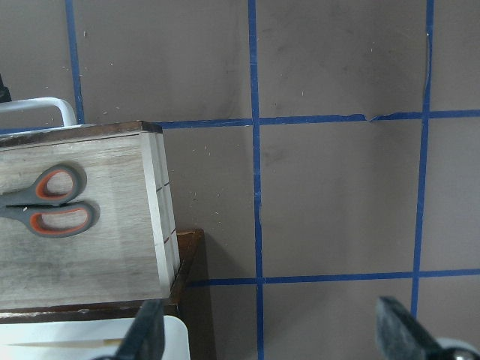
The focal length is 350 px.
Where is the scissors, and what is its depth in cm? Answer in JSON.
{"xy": [27, 205], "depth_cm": 37.7}
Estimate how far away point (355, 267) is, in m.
0.527
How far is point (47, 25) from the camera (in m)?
0.466
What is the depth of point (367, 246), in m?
0.521
